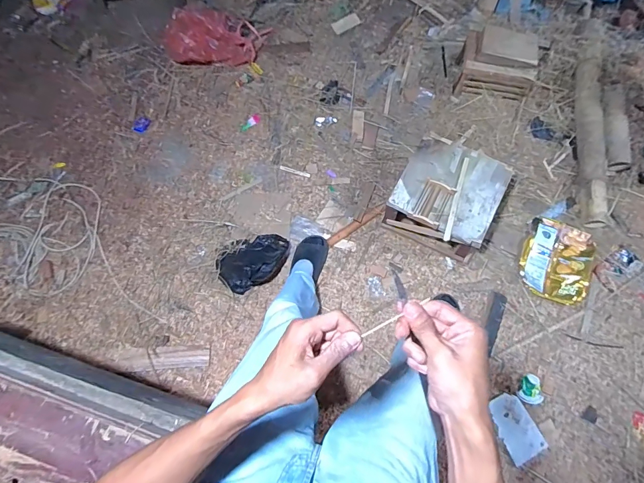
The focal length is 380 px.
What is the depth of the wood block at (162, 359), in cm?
113.2
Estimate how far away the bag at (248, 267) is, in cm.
125.1
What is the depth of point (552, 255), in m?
1.298
